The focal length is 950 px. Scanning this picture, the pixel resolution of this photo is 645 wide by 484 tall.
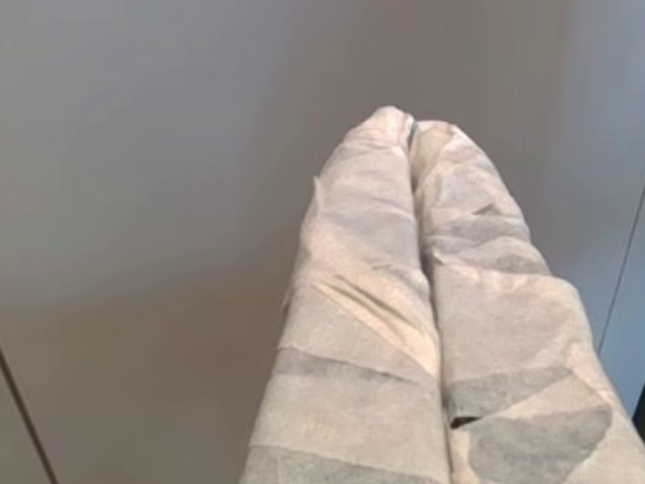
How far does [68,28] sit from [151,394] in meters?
0.30

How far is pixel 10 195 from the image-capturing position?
49.6cm

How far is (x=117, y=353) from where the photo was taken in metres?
0.61

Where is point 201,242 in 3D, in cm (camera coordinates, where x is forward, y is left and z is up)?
(57.0, 7.4, 0.1)

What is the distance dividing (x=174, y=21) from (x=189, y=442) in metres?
0.36

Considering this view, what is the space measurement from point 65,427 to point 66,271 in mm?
153

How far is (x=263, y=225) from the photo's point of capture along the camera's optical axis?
0.58 metres

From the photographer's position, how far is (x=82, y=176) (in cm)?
50.4

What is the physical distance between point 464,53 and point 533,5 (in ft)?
0.15

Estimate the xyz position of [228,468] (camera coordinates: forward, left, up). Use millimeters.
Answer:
(759, 76, -178)

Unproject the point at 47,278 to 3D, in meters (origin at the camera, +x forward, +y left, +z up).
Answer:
(0.547, 0.159, -0.020)

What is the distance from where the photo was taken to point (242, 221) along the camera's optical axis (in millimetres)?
570

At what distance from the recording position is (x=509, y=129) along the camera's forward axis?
1.973 feet

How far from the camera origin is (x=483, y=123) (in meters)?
0.59

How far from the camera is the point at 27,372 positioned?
59.9cm

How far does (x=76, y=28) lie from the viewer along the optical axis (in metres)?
0.44

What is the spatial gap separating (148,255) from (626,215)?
0.37 m

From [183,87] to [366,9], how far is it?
103 mm
